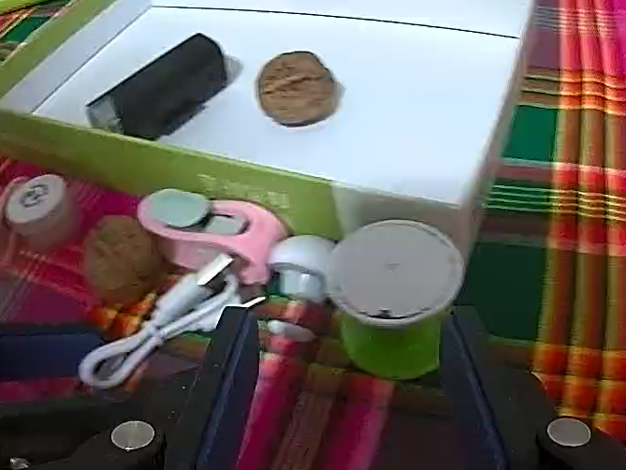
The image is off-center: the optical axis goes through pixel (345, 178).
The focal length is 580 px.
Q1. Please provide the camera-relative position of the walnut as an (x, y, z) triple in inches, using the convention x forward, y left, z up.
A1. [8.8, 0.7, 1.3]

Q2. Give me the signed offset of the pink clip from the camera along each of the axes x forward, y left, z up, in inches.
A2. [7.1, 1.7, -0.6]

